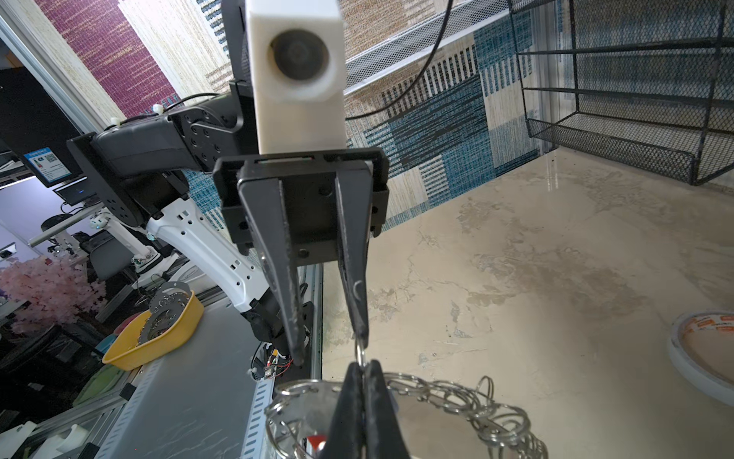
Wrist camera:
**Please tell me whether the spot at pixel (400,98) or the spot at pixel (597,239) is farther from the camera.
(1) the spot at pixel (400,98)
(2) the spot at pixel (597,239)**
(1) the spot at pixel (400,98)

**How far apart are the spot at pixel (651,233) and the spot at pixel (597,239) in real space, point to point?
(1) 10.9 cm
(2) 6.5 cm**
(2) 6.5 cm

**Which is closer: the spot at pixel (342,49), the spot at pixel (405,360)?
(1) the spot at pixel (342,49)
(2) the spot at pixel (405,360)**
(1) the spot at pixel (342,49)

**In this picture, how far from the camera is the spot at pixel (626,437)?
(1) 11.9 cm
(2) 55.1 cm
(3) 118.5 cm
(4) 25.6 cm**
(4) 25.6 cm

**distance the spot at pixel (626,437) and the spot at pixel (400,98)
(1) 136.2 cm
(2) 64.3 cm**
(2) 64.3 cm

**distance from camera to the spot at pixel (651,233)?
(1) 40.3 cm
(2) 13.1 cm
(3) 23.0 cm**
(1) 40.3 cm

